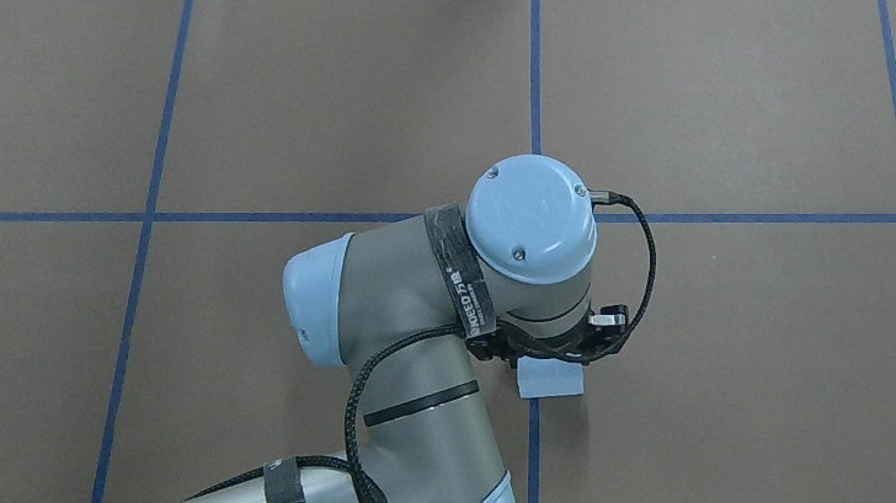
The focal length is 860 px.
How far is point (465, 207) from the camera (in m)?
0.522
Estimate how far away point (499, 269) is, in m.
0.520
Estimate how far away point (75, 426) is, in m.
0.818
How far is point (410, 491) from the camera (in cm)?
50.4
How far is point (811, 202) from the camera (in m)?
0.908
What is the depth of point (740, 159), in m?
0.930
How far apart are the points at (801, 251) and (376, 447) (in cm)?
53.7
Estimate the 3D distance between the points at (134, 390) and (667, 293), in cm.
52.7
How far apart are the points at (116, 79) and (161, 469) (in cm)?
44.6
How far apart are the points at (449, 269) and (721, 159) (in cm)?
50.2
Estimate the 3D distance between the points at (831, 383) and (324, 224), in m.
0.538
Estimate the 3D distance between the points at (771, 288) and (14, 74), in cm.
85.0
